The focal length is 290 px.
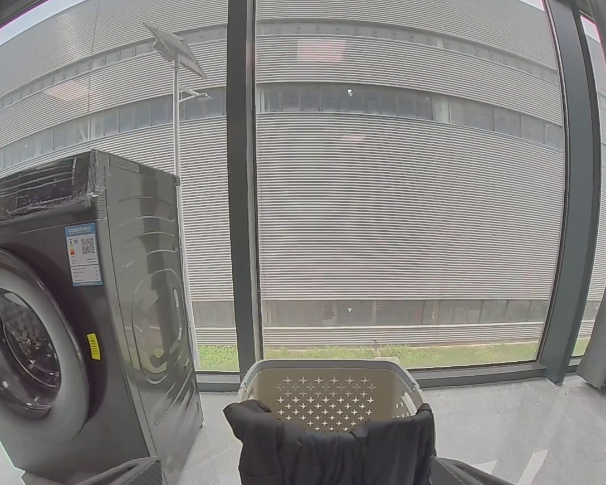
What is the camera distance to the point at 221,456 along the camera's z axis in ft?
2.285

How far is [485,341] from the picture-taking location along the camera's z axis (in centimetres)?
117.0

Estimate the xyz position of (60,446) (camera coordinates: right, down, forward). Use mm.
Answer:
(-609, 465, 452)

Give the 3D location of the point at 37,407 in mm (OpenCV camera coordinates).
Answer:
(-626, 344, 438)

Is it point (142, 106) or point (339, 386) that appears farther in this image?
point (142, 106)

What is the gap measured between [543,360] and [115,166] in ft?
6.043

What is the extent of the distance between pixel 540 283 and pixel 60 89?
7.743 feet

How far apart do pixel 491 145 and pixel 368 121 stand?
0.534 m

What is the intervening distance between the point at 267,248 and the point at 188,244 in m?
0.308

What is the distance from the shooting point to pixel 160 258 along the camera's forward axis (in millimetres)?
664

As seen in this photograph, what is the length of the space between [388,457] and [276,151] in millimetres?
1003

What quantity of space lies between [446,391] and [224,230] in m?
1.133

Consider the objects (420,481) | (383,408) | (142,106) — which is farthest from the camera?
(142,106)

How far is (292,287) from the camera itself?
111.4cm

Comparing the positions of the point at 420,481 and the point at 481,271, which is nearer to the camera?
the point at 420,481

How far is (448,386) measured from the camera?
1088mm

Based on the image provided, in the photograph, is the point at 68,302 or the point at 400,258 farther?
the point at 400,258

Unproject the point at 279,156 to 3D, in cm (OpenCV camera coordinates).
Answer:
(-8.2, -31.6, 107.7)

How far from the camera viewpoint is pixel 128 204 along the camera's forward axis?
531 millimetres

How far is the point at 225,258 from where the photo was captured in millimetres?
1086

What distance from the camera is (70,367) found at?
404 millimetres

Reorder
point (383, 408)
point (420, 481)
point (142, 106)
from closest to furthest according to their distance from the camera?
point (420, 481)
point (383, 408)
point (142, 106)

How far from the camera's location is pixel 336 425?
672mm
